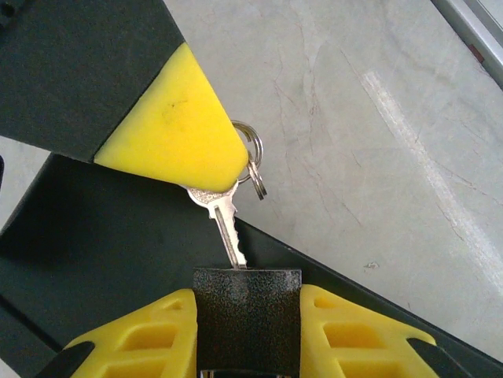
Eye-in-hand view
Relative to the gripper's fingertips, the small silvery key at pixel [226, 224] is positioned 0.01 meters to the left, 0.02 meters up and 0.02 meters forward.
Straight-line range from the fingertips to the black padlock at pixel [247, 315]: 0.01 meters.
